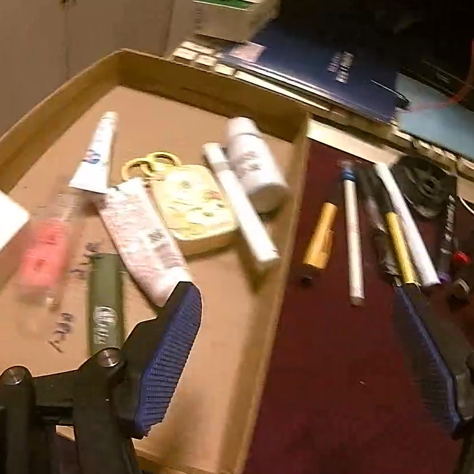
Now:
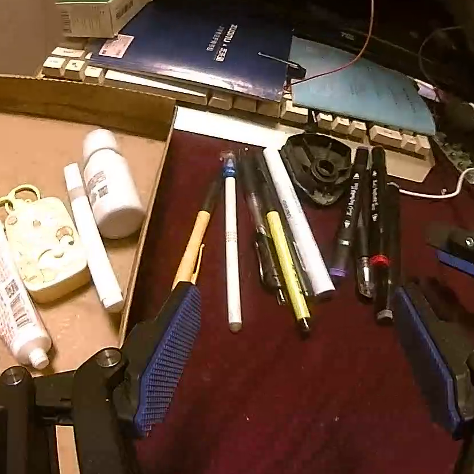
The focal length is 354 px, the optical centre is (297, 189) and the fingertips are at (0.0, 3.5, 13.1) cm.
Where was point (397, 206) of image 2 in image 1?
out of view
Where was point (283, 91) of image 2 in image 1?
[390, 117]
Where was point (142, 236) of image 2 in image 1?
[291, 211]
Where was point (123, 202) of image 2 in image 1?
[275, 180]
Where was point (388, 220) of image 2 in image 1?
out of view
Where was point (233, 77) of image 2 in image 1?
[350, 97]
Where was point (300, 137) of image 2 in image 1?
[407, 158]
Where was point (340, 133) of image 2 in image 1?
[435, 161]
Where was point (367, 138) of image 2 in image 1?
[455, 168]
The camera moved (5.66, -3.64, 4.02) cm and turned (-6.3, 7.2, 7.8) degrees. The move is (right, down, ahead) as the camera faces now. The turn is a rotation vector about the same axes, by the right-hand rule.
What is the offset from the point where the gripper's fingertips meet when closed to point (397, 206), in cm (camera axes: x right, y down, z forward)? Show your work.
Same point in image 1: out of view, so can't triangulate
Estimated depth ~ 30.0 cm
Right of the camera ~ 8.8 cm
Down from the camera ~ 1.5 cm
Offset = (right, down, depth) - fingertips = (8.8, 1.5, 30.0) - (0.0, 3.5, 13.1) = (8.8, -2.0, 16.9) cm
Between the fingers? no
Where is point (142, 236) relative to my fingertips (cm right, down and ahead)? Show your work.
Same point in image 1: (291, 211)
Lens distortion: too large to triangulate
Estimated depth ~ 18.2 cm
Right of the camera ~ -8.6 cm
Down from the camera ~ 2.6 cm
Offset = (right, down, depth) - fingertips = (-8.6, 2.6, 18.2) - (0.0, 3.5, 13.1) = (-8.6, -0.9, 5.1) cm
Between the fingers? no
